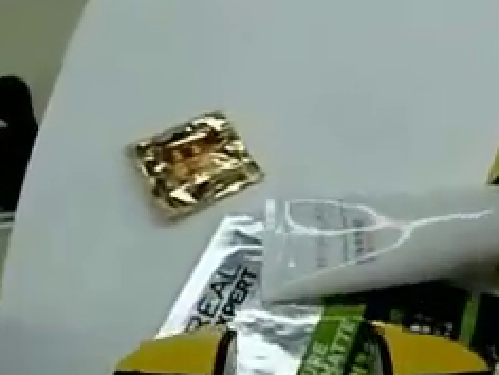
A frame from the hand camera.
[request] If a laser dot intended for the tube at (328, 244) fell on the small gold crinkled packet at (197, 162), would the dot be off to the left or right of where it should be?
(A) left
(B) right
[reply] A
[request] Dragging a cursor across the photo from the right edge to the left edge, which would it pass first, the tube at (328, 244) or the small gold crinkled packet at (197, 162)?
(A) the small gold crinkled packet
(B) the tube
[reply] B
